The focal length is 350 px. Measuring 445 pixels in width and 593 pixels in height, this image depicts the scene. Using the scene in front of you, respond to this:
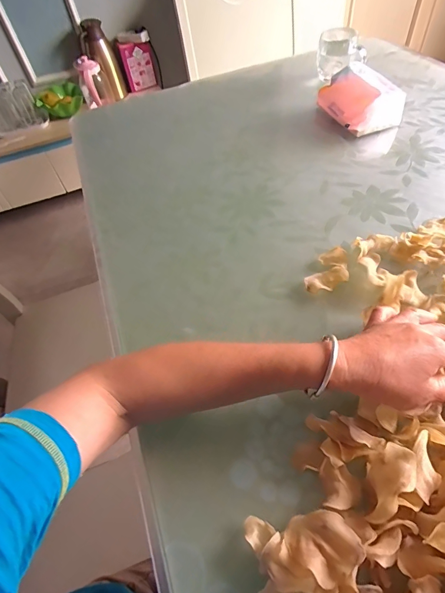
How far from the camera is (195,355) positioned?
29.5 cm

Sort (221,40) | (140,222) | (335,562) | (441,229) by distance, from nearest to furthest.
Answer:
(335,562) → (441,229) → (140,222) → (221,40)

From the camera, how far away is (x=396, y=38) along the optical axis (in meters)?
1.610

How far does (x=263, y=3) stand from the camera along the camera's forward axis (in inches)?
39.56

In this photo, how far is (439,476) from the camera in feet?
0.896

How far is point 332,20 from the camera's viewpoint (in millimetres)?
1469

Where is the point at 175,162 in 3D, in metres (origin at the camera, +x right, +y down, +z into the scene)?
(-0.086, -0.245, 0.632)

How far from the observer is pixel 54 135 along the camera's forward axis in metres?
1.418

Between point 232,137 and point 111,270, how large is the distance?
1.246 ft

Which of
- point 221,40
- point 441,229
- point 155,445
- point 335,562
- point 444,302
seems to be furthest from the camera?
point 221,40

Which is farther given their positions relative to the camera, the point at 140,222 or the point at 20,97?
the point at 20,97

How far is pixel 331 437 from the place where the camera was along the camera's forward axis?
30.6 cm

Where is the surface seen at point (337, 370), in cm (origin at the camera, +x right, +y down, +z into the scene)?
(9.1, 5.9, 27.2)

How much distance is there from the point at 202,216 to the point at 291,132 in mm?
296

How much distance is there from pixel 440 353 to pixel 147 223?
40.8 cm

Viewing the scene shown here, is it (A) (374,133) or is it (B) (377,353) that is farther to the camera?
(A) (374,133)

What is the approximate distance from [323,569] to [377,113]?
64.7 cm

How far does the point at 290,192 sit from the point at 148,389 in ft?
1.247

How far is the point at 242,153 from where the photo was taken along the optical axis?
0.626m

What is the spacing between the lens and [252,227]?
48.6 cm

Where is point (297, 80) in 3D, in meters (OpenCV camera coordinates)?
(0.169, -0.487, 0.779)

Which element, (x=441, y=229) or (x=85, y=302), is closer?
(x=441, y=229)

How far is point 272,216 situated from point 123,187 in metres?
0.247
